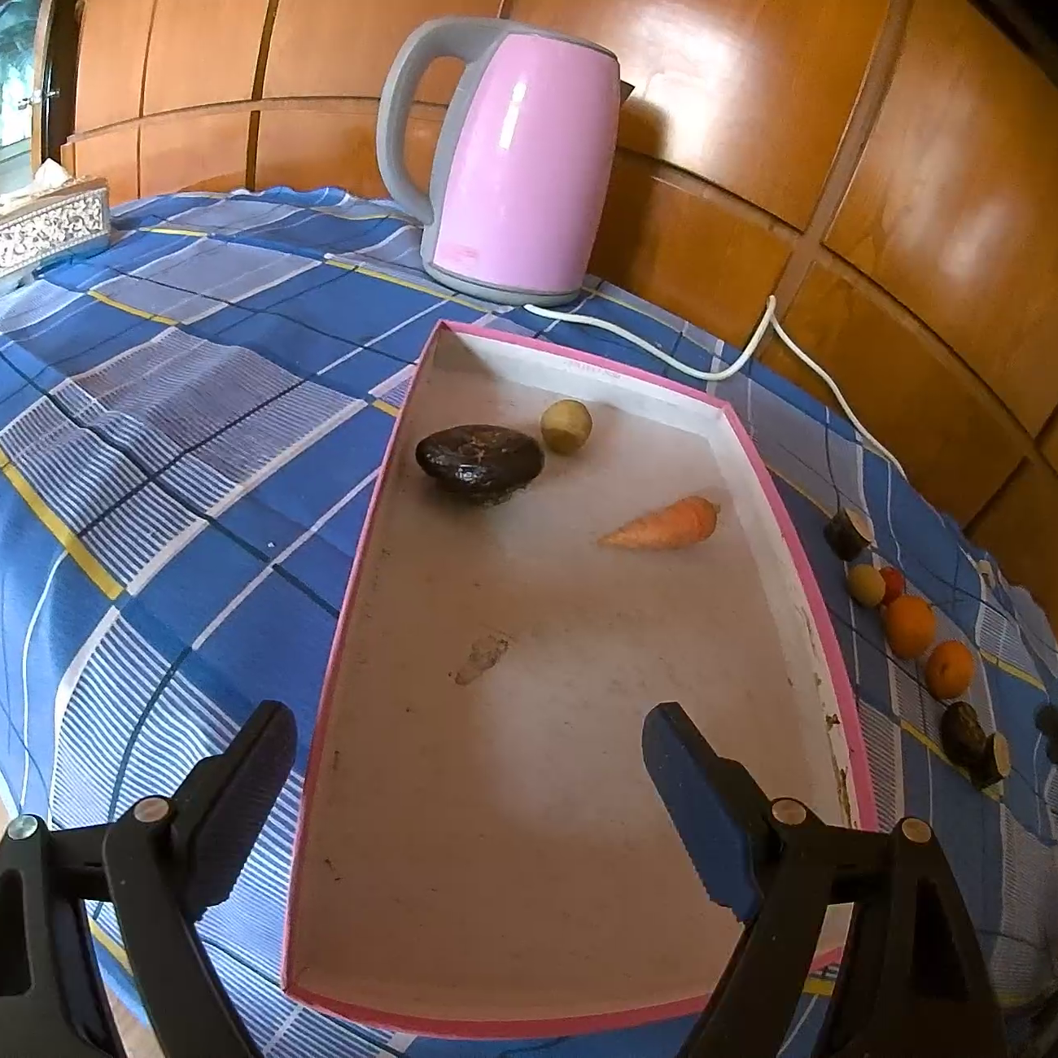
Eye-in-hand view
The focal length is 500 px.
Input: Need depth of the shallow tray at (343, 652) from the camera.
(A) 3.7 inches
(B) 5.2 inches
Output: B
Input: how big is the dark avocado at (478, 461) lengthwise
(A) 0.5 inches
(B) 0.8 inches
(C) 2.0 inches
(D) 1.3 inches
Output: C
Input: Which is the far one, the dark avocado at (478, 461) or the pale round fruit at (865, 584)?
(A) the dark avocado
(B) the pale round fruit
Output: B
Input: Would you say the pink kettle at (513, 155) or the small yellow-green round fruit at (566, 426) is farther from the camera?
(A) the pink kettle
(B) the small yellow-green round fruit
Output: A
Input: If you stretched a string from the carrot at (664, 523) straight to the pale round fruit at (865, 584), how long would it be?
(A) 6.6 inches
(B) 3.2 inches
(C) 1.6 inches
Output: A
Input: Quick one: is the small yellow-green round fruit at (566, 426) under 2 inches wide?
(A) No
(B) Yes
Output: B
